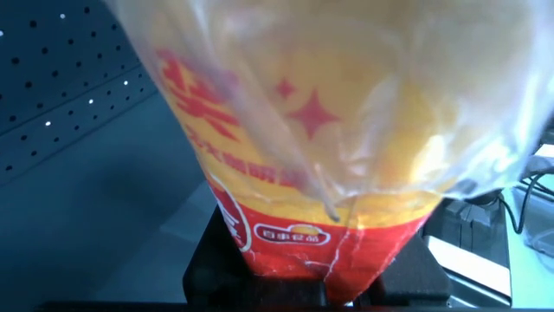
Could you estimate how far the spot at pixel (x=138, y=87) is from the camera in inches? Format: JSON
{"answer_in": 14.9}

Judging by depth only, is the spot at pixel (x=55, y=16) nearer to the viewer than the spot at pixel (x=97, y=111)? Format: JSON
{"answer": true}

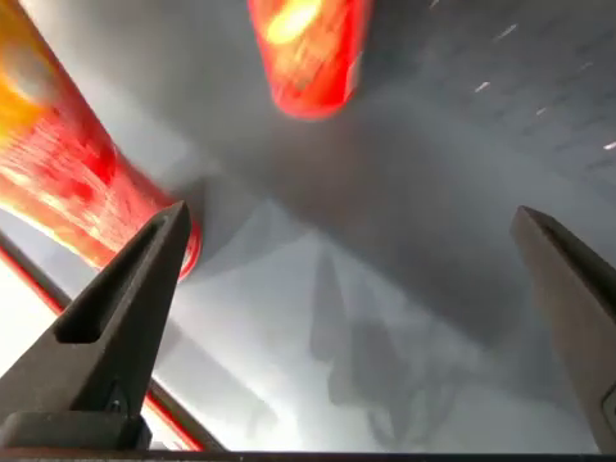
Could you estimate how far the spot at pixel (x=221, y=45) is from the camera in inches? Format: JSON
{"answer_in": 15.6}

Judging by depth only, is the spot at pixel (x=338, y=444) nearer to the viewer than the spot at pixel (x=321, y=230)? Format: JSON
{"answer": true}

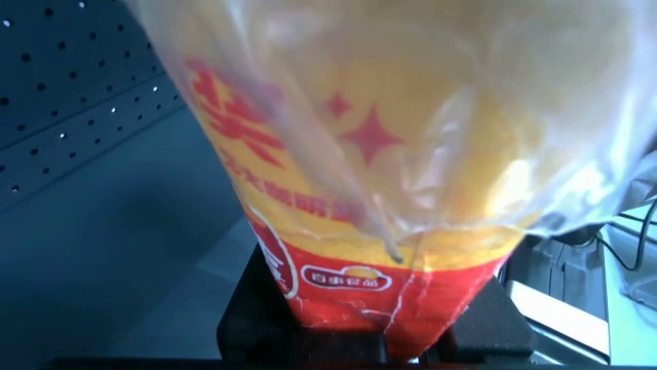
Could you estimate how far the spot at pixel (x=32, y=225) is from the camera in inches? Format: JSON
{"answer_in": 10.6}

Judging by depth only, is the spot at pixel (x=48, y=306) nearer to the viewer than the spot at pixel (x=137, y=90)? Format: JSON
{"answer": true}

